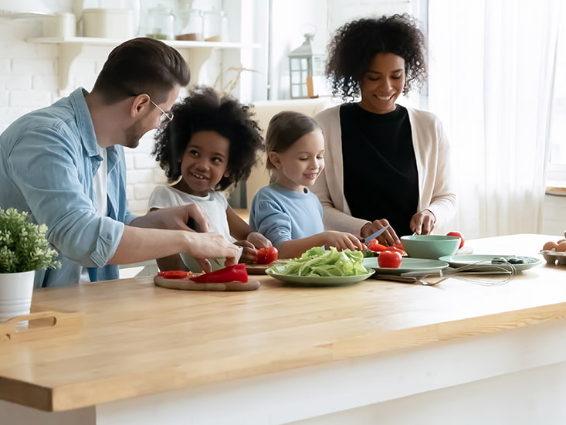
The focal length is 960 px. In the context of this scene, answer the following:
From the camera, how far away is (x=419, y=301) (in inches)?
71.0

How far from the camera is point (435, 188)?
3060 millimetres

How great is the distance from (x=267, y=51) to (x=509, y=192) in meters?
1.53

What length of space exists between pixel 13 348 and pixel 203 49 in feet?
11.3

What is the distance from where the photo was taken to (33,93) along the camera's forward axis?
4.17 metres

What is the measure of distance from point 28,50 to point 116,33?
0.39m

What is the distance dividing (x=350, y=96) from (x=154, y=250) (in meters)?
1.40

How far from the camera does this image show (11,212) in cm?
140

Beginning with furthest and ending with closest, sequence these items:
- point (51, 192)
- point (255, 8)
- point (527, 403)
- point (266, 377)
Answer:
point (255, 8), point (527, 403), point (51, 192), point (266, 377)

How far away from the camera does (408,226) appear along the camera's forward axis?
3005mm

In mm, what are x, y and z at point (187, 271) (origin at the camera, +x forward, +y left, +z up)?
(2176, 218, -135)

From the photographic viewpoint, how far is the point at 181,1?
15.3 ft

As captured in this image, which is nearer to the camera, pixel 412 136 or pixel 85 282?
pixel 85 282

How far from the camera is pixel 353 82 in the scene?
308 cm

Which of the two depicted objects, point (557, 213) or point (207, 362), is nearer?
point (207, 362)

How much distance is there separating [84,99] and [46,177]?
1.02ft

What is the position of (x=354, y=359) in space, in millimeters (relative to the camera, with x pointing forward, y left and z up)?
(1547, -114, -236)

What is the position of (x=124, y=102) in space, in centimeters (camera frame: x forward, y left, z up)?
(208, 35, 24)

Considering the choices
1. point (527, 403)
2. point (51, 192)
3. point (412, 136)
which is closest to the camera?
point (51, 192)

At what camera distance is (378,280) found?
6.93 ft

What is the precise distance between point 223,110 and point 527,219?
6.00 feet

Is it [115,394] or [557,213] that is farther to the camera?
[557,213]

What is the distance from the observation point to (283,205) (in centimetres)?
269
